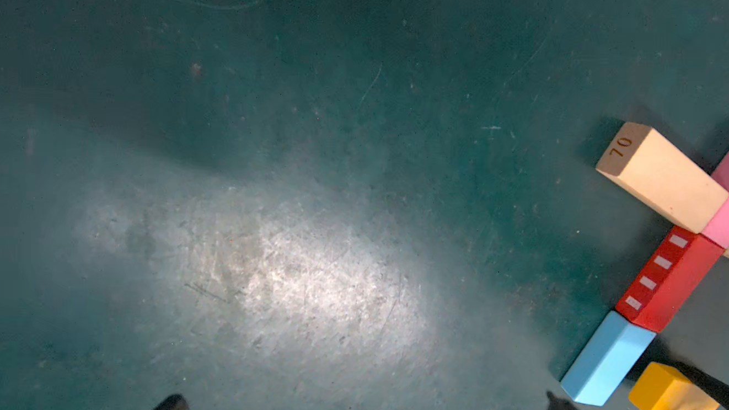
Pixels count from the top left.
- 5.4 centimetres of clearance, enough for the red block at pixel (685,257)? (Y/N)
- Y
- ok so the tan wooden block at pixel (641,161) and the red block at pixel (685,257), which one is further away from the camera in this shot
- The red block
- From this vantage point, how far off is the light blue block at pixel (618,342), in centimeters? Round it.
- 21 centimetres
